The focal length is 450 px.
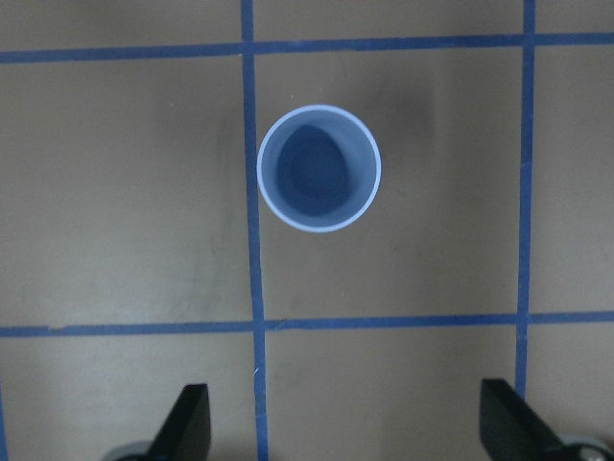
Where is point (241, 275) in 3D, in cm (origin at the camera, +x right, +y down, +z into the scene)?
(-6.0, 3.9, 39.3)

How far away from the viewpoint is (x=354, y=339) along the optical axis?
1.308 ft

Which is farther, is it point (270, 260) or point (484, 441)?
point (270, 260)

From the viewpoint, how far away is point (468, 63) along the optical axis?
0.371 m

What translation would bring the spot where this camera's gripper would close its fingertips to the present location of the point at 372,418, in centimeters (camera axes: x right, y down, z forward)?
(4.6, 11.3, 24.7)

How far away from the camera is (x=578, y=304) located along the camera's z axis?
394 millimetres

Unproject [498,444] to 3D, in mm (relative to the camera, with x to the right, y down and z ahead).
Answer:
(56, 63, 131)

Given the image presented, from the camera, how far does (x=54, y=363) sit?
15.87 inches

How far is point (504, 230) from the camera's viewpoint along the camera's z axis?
0.386m

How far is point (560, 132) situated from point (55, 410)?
1.680 ft

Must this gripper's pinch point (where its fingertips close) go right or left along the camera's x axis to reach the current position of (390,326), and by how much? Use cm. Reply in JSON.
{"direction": "right", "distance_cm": 6.1}

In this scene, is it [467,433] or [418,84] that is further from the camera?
[467,433]

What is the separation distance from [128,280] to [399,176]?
0.834ft

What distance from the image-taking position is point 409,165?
381 millimetres

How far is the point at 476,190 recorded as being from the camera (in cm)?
38.3

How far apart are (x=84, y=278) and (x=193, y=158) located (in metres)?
0.144

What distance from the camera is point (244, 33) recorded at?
0.369 meters

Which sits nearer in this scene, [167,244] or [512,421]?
[512,421]

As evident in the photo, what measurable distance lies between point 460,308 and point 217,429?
247 millimetres

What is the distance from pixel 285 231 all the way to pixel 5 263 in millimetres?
250

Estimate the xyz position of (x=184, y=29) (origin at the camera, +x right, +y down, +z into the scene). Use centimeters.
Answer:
(-10.3, -16.7, 36.9)

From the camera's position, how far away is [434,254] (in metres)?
0.390

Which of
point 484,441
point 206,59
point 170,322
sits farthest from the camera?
point 170,322

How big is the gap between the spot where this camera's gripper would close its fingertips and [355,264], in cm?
23.5

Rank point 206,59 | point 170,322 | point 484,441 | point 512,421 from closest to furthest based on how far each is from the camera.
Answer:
point 512,421 → point 484,441 → point 206,59 → point 170,322

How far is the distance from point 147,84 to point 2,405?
322mm

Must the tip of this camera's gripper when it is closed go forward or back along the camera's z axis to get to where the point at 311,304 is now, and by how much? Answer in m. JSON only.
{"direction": "forward", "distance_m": 0.235}
